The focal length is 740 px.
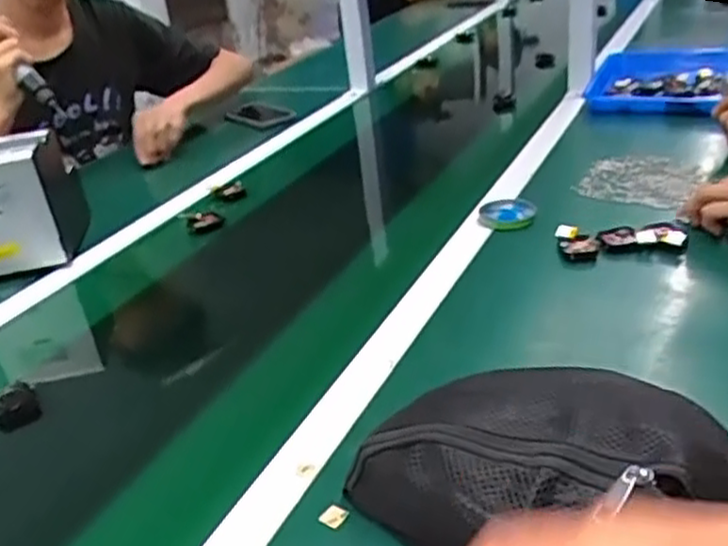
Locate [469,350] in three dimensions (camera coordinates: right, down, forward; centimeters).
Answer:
(10.2, 7.5, 71.2)

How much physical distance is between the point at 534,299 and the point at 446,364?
109mm

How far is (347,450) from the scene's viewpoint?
57.3 centimetres

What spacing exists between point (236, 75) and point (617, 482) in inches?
51.40

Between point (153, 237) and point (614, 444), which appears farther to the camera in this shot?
point (153, 237)

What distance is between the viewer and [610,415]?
44.2 cm

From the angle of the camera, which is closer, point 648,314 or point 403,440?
point 403,440

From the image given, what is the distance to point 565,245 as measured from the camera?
81.5cm

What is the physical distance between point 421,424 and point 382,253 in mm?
1270

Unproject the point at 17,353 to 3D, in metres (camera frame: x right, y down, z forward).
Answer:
(-0.450, 0.105, 0.968)

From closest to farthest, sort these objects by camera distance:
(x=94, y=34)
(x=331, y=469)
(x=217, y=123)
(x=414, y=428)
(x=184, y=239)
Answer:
(x=414, y=428), (x=331, y=469), (x=184, y=239), (x=94, y=34), (x=217, y=123)

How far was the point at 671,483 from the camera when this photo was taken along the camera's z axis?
1.265ft

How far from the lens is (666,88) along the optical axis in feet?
4.10

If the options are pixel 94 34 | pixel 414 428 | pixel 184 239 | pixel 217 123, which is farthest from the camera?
pixel 217 123

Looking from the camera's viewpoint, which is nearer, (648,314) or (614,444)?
(614,444)

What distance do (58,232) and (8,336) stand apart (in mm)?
167

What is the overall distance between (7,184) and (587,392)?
0.71 meters

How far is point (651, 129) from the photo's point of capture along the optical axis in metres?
1.25

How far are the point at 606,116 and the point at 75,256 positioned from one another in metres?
0.89

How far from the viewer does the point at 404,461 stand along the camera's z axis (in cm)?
46.4

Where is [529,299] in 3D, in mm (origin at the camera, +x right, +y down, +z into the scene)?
(163, 26, 727)

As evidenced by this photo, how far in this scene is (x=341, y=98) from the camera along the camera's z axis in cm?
154.7

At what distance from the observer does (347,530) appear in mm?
500
